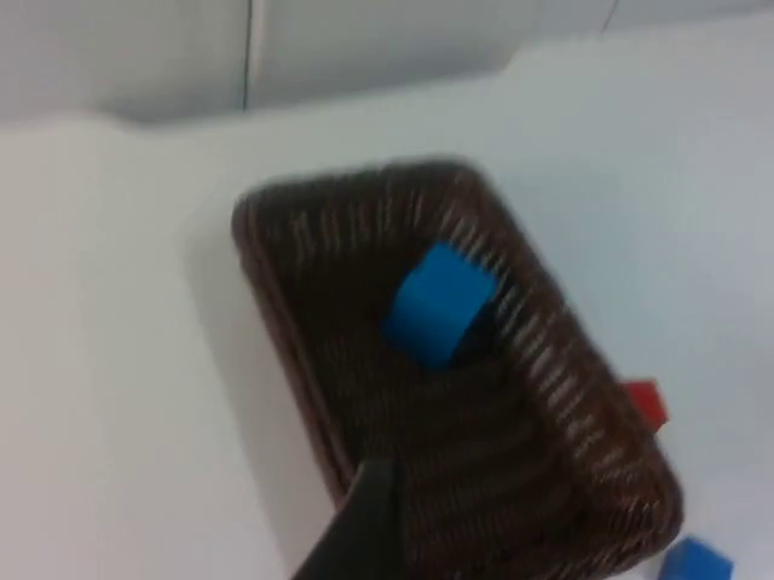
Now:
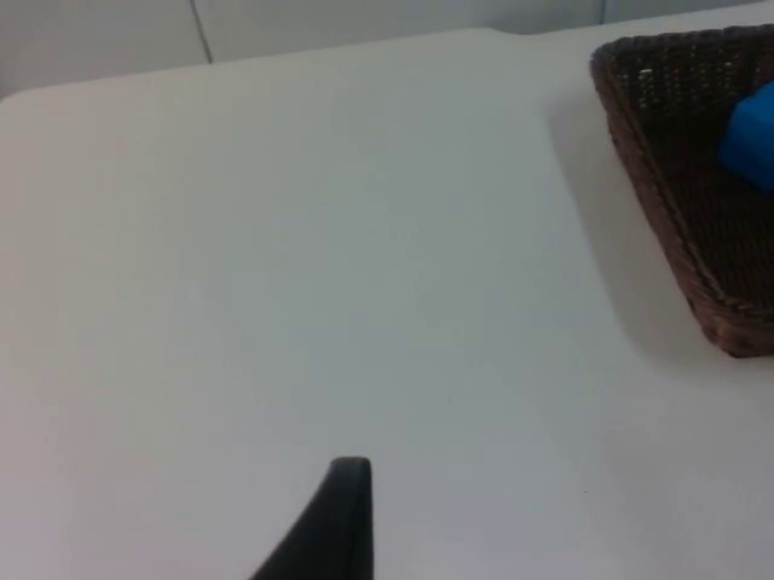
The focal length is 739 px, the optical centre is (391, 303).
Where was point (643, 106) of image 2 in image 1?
[300, 257]
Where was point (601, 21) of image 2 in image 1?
[245, 103]
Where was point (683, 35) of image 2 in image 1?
[338, 178]
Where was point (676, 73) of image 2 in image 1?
[333, 220]
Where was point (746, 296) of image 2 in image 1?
[427, 522]
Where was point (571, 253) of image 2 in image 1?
[228, 478]
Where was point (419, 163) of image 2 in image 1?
[10, 351]
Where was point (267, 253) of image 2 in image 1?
out of view
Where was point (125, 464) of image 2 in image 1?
out of view
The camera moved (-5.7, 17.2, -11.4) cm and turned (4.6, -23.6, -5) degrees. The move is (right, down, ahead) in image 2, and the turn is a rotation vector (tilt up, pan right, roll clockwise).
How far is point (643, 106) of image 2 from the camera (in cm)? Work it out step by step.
In image 1: (300, 257)
Lens distortion: small
Corrected for the turn = (300, 257) rotated by (-4.6, 23.6, 5) degrees = (613, 322)
Disparity in y = 322 − 106 = 216 px
Pixels from centre = 322 − 303 = 19 px
Depth = (focal length × move down − pixels from centre × move ahead) / disparity = (739 × 17.2 − 19 × (-11.4)) / 216 = (12710.8 − (-216.6)) / 216 = 12927.4 / 216 = 59.8 cm
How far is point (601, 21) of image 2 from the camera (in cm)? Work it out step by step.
In image 1: (245, 103)
Lens distortion: small
Corrected for the turn = (245, 103) rotated by (-4.6, 23.6, 5) degrees = (569, 166)
Disparity in y = 166 − 21 = 145 px
Pixels from centre = 166 − 303 = -137 px
Depth = (focal length × move down − pixels from centre × move ahead) / disparity = (739 × 17.2 − (-137) × (-11.4)) / 145 = (12710.8 − 1561.8) / 145 = 11149 / 145 = 76.9 cm
